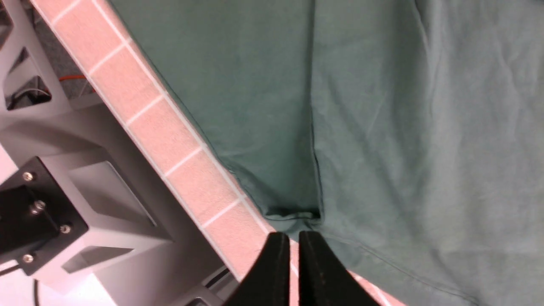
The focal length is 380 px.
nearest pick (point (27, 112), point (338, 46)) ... Point (338, 46).
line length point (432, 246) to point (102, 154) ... 44.1 centimeters.
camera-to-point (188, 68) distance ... 29.4 centimeters.
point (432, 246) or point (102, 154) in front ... Point (432, 246).
